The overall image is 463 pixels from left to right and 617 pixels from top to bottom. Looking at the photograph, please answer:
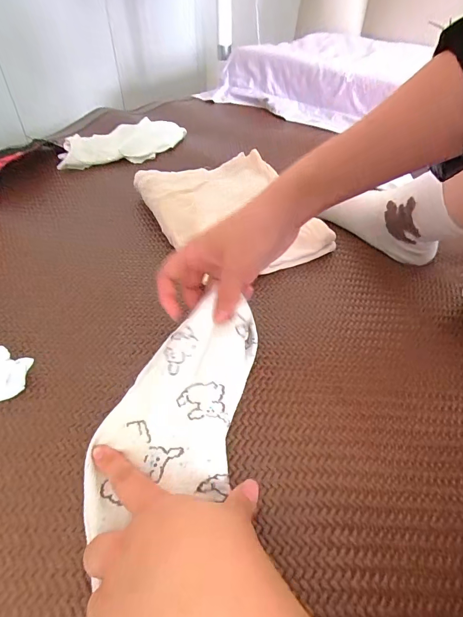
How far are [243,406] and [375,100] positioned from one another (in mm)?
626

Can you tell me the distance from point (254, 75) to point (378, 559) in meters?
0.876

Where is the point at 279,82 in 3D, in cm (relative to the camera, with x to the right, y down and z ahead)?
(10.1, -47.7, 76.9)

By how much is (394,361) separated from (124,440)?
0.241m

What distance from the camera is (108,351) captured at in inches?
12.87

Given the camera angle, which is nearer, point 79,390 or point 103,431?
point 103,431

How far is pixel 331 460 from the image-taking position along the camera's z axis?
26.7 cm

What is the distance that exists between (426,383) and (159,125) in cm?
58.6

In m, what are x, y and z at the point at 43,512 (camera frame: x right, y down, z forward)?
(-0.121, 0.132, 0.236)

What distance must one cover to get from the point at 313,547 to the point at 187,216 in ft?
1.121

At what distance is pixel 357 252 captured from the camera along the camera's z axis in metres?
0.468

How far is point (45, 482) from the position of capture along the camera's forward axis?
0.248 meters

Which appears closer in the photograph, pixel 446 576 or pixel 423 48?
pixel 446 576

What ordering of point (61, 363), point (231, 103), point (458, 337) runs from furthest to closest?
1. point (231, 103)
2. point (458, 337)
3. point (61, 363)

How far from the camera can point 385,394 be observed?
30.8 cm

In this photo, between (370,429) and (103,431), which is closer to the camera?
(103,431)

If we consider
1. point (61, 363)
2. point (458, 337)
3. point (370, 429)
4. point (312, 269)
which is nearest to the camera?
point (370, 429)

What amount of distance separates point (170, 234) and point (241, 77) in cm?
59.8

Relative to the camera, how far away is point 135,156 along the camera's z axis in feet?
1.960

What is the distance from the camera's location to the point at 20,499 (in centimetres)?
24.0

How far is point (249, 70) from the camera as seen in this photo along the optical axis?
0.797 metres

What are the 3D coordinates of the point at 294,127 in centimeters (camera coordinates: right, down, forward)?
(12.4, -35.4, 71.5)

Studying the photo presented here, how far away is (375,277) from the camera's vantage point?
1.411 ft
